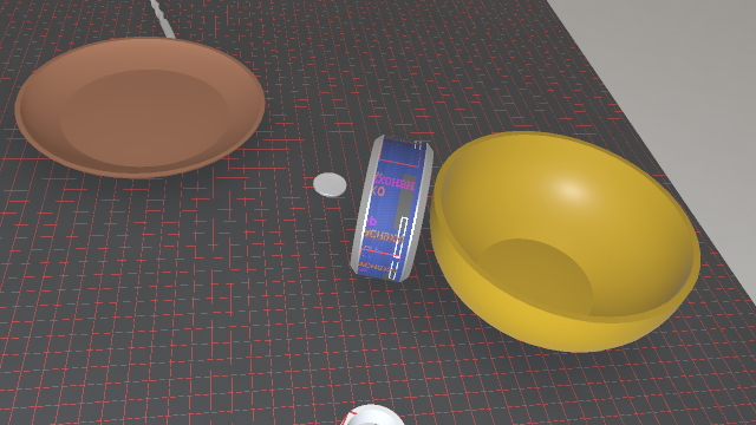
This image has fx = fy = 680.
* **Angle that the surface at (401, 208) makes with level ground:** 45 deg
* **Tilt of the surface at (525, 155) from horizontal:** 82 deg
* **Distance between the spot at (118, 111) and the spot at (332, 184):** 17 centimeters
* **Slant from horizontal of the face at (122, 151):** 0 deg
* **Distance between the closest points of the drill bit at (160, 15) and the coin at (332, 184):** 20 centimeters
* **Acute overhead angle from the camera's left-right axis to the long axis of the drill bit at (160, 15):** 64 deg
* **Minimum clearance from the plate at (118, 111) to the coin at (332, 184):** 5 centimeters
